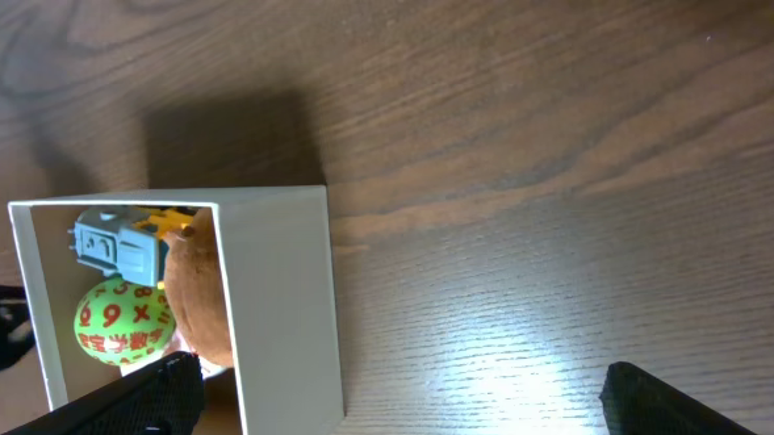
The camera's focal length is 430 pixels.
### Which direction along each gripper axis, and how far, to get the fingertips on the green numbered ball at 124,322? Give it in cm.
19.0 left, then 10.4 down, then 16.6 forward

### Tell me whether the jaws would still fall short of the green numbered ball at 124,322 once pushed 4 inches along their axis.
yes

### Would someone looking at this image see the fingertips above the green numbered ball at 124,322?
no

